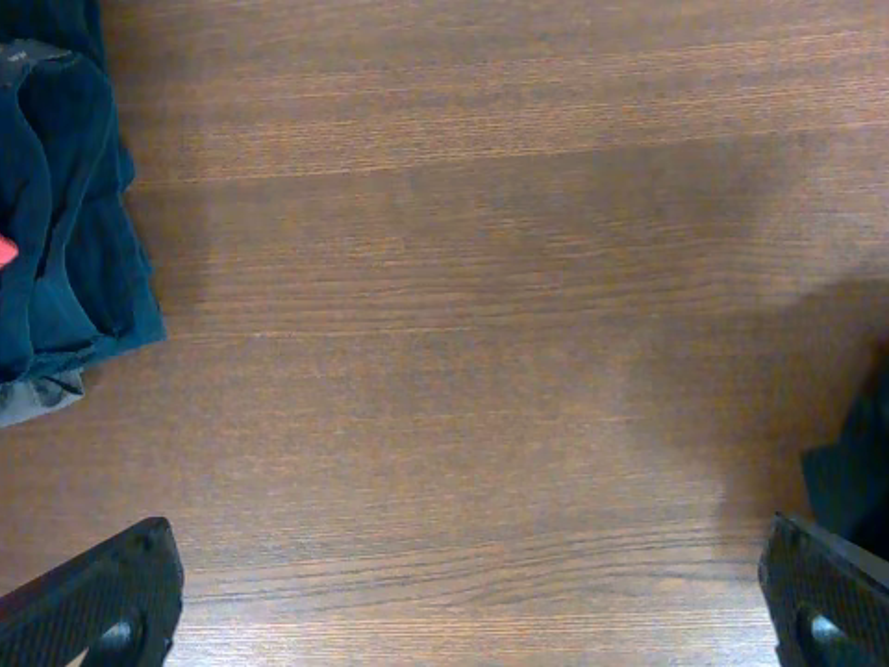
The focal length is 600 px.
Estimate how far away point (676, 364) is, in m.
0.37
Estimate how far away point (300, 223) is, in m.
0.38
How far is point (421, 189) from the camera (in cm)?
38.0
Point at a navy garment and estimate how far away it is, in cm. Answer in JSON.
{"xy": [56, 314], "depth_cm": 32.6}
